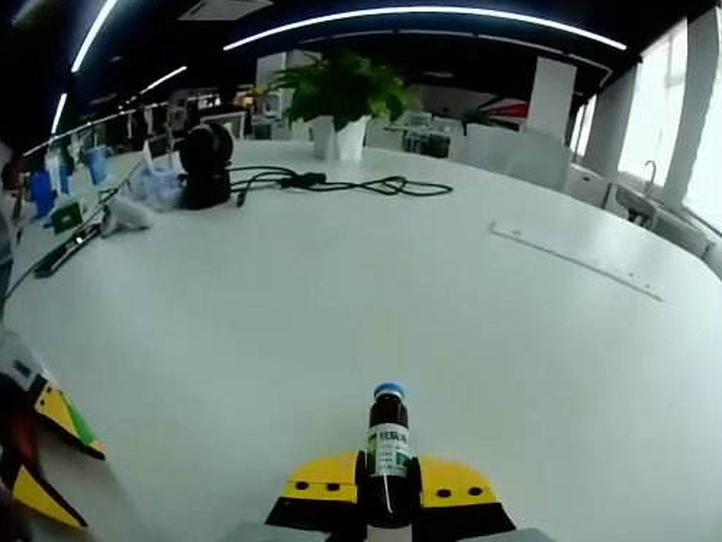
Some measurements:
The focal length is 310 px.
**which is nearer, the spot at [469, 102] or the spot at [540, 116]**
the spot at [540, 116]

**which is nearer, the spot at [425, 81] or the spot at [640, 352]**
the spot at [640, 352]

**which is nearer, the spot at [370, 303] or the spot at [199, 497]**
the spot at [199, 497]

